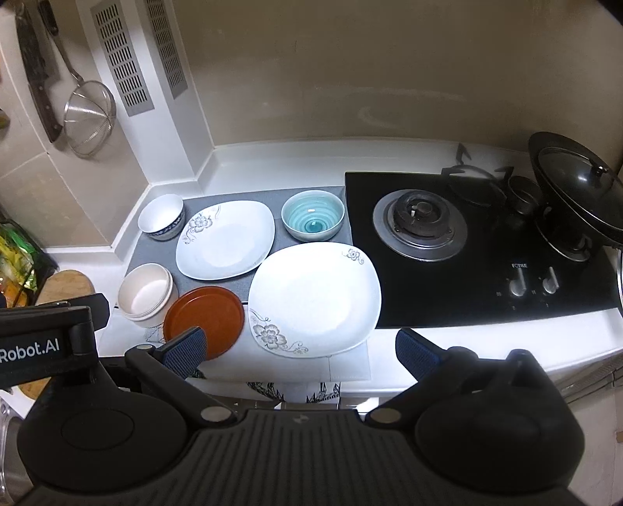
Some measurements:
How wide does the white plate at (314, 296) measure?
Around 8.4 inches
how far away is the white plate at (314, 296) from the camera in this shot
Around 19.0 inches
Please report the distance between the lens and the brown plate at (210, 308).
Around 19.1 inches
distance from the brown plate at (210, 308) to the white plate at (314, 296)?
Around 7.1 inches
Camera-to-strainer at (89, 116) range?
Around 15.6 inches
